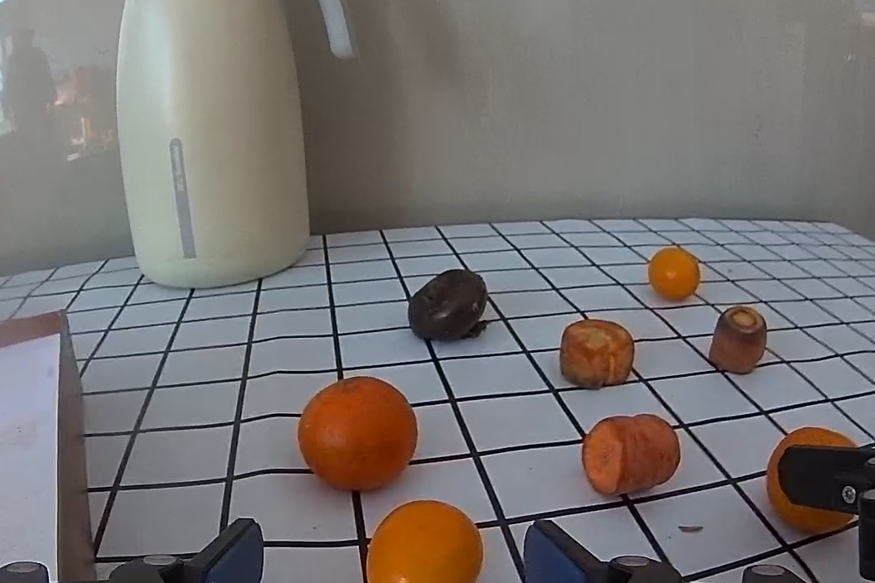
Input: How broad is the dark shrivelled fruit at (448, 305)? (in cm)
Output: About 4.1 cm.
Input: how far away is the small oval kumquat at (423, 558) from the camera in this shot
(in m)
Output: Approximately 0.159 m.
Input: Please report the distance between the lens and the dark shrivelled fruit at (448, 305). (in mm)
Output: About 310 mm.
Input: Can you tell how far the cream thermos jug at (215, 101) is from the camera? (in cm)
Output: 34.8 cm or so.
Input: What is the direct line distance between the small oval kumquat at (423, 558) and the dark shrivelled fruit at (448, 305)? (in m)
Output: Close to 0.174 m.
